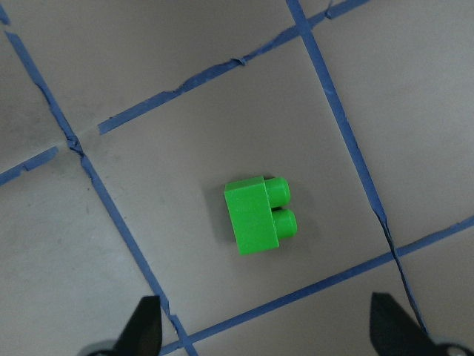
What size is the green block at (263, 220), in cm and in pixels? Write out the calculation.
Actual size ≈ 6.7 cm
Edges: (254, 177), (269, 249)
Size in the image = √((269 − 254)² + (249 − 177)²) = 74 px
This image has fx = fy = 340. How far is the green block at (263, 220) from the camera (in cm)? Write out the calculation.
Depth = focal length × actual size ÷ size in the image = 340 × 6.7 ÷ 74 = 30.8 cm
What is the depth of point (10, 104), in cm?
32.4
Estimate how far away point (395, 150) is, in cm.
32.6
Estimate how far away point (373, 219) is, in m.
0.341
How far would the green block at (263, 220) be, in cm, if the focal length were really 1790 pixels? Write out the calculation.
Depth = focal length × actual size ÷ size in the image = 1790 × 6.7 ÷ 74 = 162.1 cm
